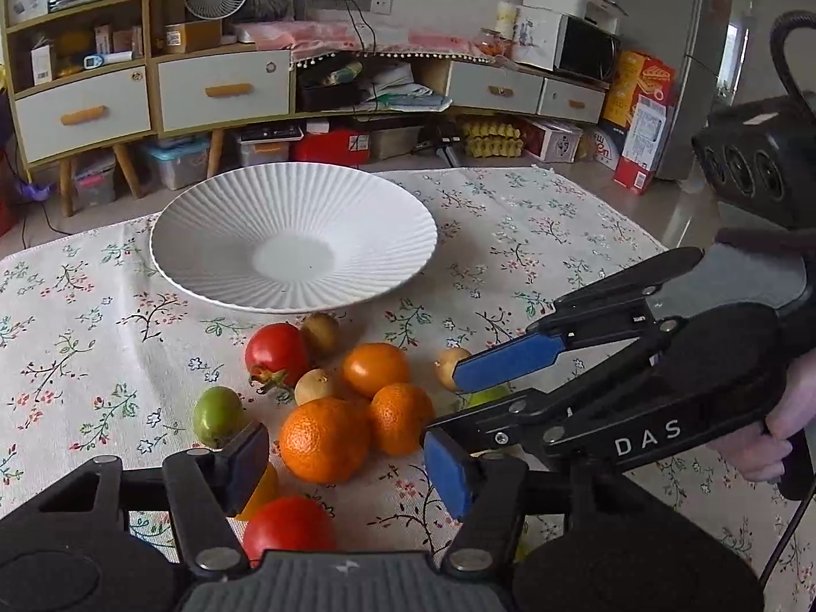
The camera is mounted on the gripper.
Suppose the robot's fingers can barely span the microwave seen at 552,41. Would they span the red tomato seen at 277,358?
yes
Two boxes are each made to snugly fit one item, the red tomato seen at 277,358 or the microwave seen at 552,41. Which box is made for the red tomato seen at 277,358, the smaller box or the bigger box?
the smaller box
To slide the white ribbed plate seen at 277,236 toward the centre of the photo, which side of it should you push on, right or left?
left
